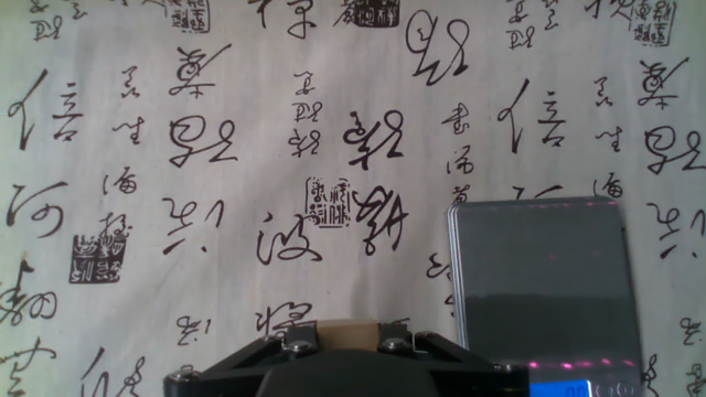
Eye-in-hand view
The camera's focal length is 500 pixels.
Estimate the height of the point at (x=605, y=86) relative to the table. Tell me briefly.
It's 0.000 meters up.

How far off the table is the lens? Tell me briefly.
The camera is at 0.303 meters.

